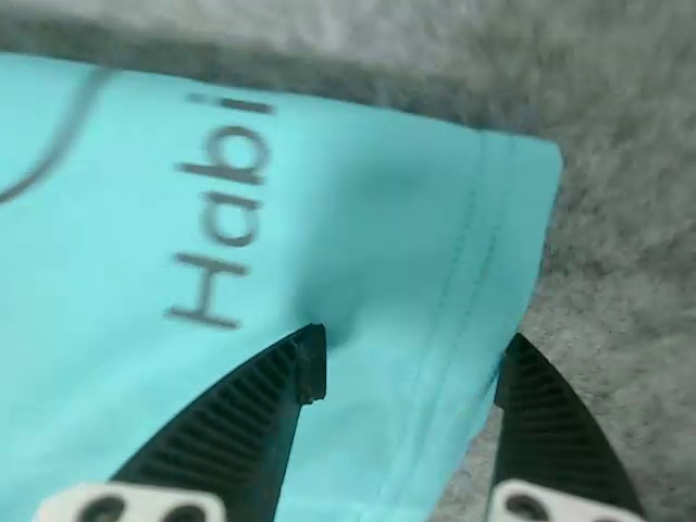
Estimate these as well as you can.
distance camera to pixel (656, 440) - 0.17 meters
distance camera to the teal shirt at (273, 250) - 0.13 meters
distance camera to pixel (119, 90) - 0.11 meters
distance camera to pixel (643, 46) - 0.11 meters
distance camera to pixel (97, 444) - 0.15 meters
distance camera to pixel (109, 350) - 0.14 meters
